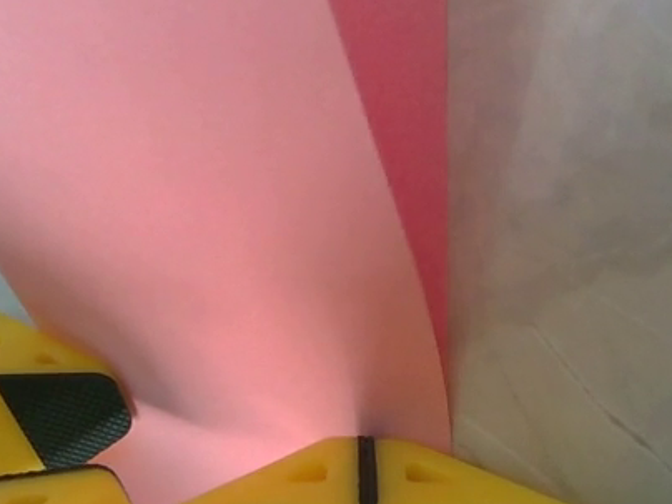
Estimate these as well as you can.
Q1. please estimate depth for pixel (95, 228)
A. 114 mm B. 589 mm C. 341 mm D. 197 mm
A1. A

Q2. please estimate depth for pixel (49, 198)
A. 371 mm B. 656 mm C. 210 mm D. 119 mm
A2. D

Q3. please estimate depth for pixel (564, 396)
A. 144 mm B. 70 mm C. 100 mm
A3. B

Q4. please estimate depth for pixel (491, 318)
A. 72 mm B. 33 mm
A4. A

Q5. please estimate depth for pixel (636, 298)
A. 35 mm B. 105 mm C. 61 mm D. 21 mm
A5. C

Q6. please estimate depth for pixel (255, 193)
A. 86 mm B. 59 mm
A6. A

